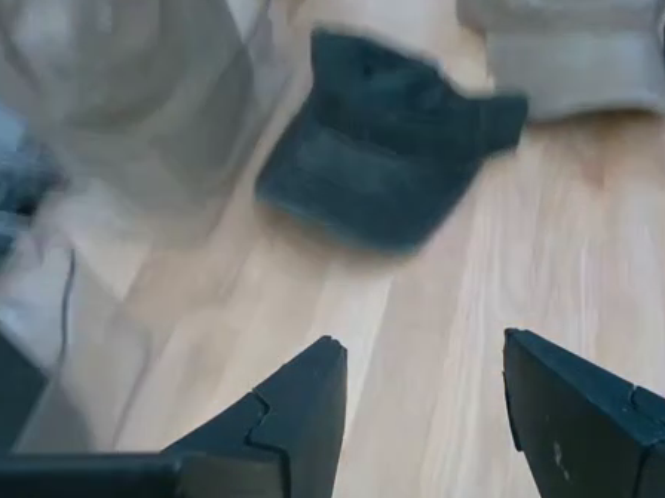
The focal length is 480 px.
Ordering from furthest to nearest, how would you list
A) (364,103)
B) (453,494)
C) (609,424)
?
(364,103) → (453,494) → (609,424)

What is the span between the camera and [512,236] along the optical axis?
346 mm

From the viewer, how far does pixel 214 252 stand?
1.234 feet

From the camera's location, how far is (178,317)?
35.1cm

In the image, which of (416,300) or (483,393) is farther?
(416,300)

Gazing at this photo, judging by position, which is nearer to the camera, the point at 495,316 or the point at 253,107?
the point at 495,316

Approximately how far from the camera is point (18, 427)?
0.283 meters

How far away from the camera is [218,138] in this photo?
37.6cm

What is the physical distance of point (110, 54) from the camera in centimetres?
28.6

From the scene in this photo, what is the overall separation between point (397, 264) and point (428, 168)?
0.076m

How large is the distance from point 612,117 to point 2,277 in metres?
0.511

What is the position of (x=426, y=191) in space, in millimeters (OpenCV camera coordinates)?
(70, -42, 352)

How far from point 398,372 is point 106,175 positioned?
24.3 cm

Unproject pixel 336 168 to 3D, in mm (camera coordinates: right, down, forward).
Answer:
(4, -58, 351)

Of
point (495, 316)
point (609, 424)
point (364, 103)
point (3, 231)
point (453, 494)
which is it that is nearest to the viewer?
point (609, 424)

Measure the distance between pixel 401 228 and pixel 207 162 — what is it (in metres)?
0.153

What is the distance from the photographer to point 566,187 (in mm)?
362

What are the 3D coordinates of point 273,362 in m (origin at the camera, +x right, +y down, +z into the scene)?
(-0.038, 0.076, 0.323)

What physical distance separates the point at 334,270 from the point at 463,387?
0.123m

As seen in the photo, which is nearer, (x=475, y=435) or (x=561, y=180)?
(x=475, y=435)

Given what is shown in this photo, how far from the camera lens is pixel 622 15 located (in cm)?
38.4

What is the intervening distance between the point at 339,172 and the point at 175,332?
161 millimetres

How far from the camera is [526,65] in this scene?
395mm
